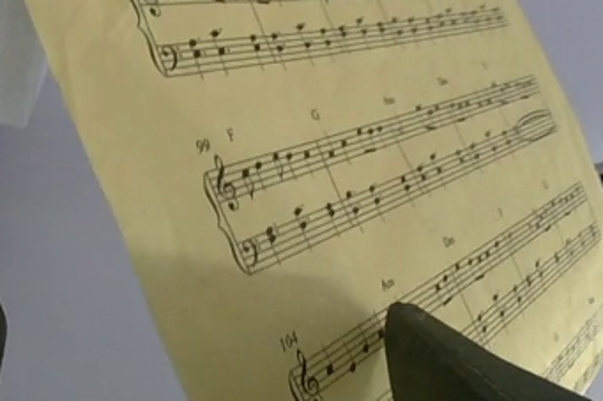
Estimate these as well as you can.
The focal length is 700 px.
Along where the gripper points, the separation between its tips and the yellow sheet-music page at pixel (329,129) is 1.4 in.
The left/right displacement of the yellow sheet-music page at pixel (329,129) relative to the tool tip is 1.2 in to the right.
